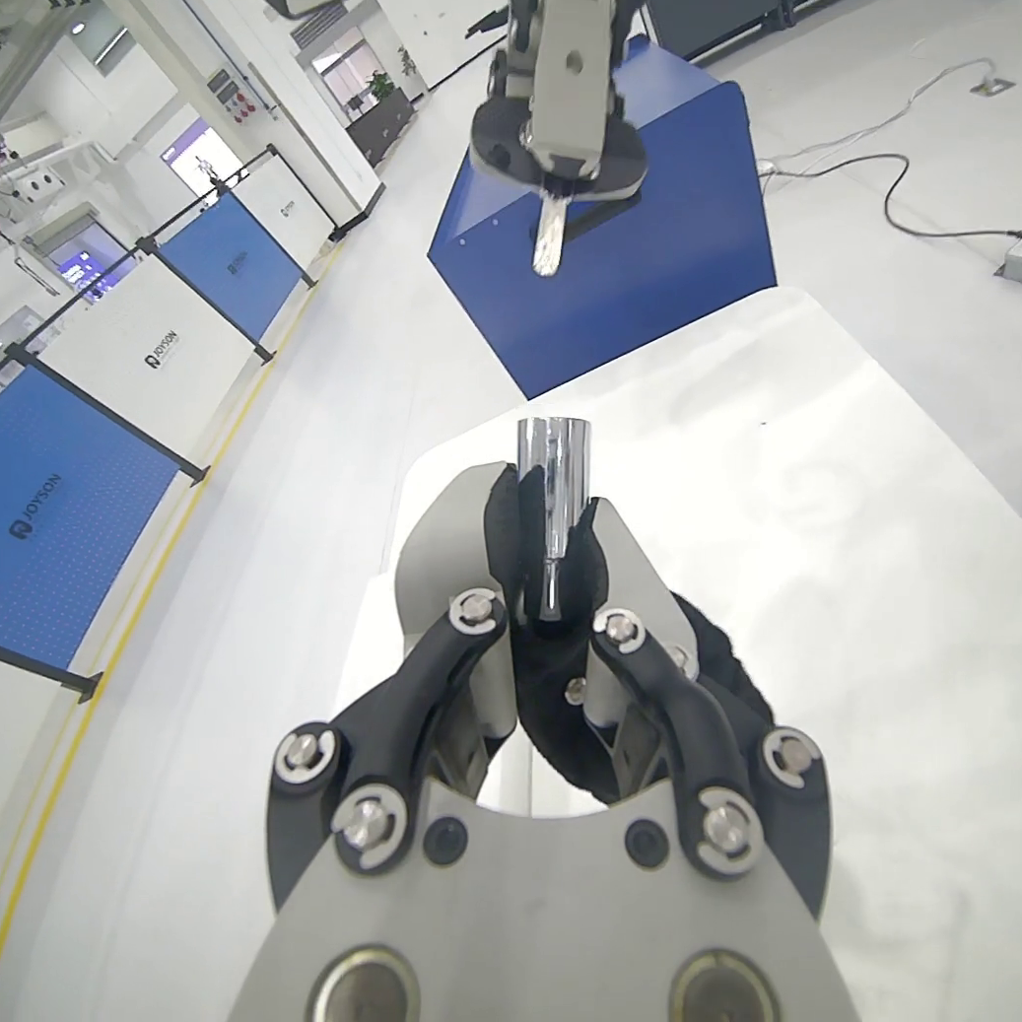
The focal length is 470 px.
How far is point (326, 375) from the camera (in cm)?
308.6
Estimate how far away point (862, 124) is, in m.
1.841
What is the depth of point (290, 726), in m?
1.394
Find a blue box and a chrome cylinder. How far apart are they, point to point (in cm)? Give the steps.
Blue box: at (638, 275), depth ≈ 62.6 cm
Chrome cylinder: at (555, 472), depth ≈ 12.2 cm
Gap across the image ≈ 32.6 cm
Depth gap = 62.6 − 12.2 = 50.4 cm
Total distance = √(gap across the image² + depth gap²) = √(32.6² + 50.4²) = 60.0 cm
